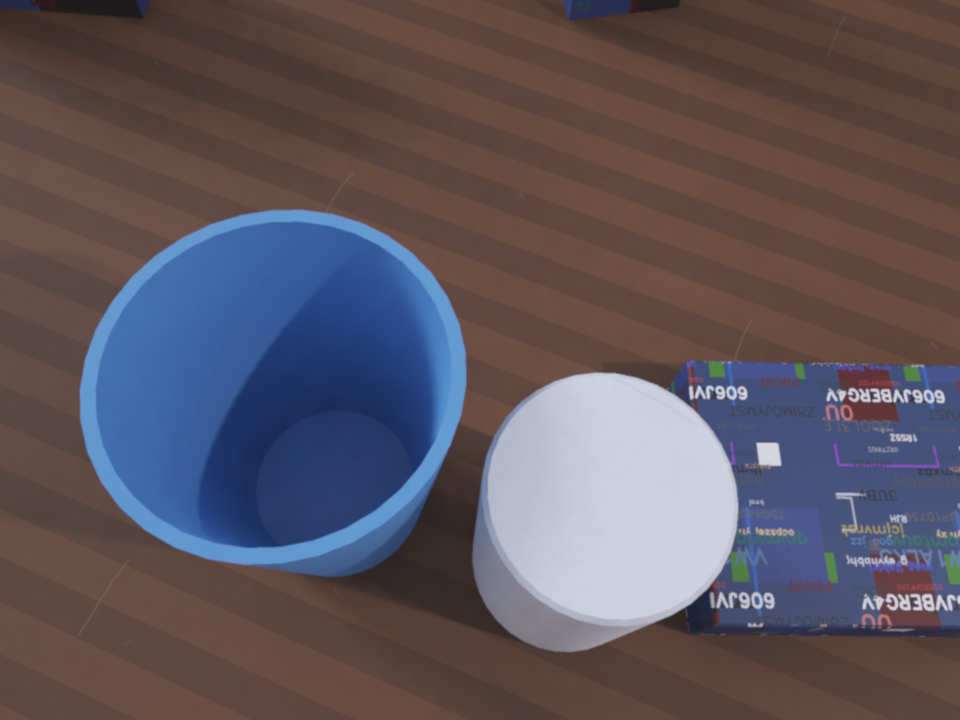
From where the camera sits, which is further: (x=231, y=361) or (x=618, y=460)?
(x=231, y=361)

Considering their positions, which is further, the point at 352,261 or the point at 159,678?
the point at 159,678

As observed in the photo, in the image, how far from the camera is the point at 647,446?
6.86 inches

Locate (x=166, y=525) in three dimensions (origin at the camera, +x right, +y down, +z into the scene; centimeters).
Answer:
(-5.9, 3.1, 15.2)

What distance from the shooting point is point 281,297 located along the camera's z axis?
20.2 centimetres

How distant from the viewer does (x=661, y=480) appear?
0.171 m

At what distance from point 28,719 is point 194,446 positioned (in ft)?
0.312

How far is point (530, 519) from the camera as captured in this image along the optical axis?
16.7cm

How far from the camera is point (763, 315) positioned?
0.922ft

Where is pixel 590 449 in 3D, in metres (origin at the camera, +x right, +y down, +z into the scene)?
(0.024, 0.019, 0.174)

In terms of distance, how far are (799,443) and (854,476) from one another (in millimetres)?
17

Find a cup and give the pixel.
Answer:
[276,393]

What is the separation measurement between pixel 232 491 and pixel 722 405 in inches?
5.62

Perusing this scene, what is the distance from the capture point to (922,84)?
324mm

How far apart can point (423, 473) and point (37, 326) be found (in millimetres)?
181

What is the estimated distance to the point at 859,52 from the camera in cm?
33.0

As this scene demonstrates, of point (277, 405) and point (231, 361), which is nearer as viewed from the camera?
point (231, 361)

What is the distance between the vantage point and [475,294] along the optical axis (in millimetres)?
281
